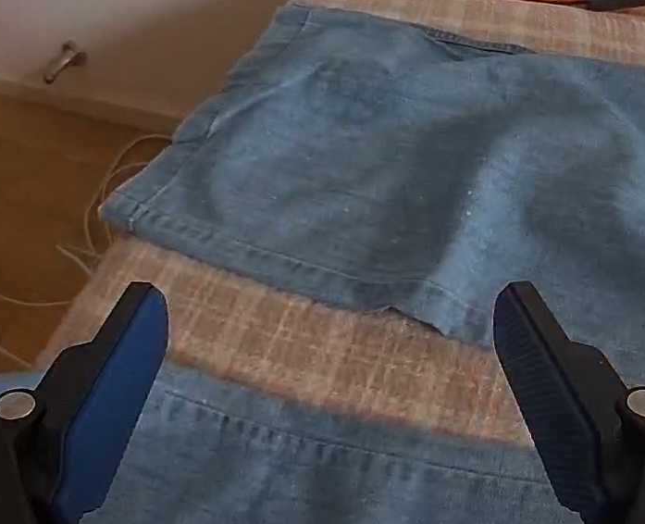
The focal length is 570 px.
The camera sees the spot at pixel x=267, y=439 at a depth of 0.217 m.
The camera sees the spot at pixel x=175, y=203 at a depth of 0.267 m.
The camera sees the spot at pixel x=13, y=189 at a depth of 0.823 m.
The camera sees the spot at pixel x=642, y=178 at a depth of 0.238 m.
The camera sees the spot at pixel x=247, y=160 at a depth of 0.279 m.
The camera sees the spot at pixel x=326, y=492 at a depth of 0.202 m.
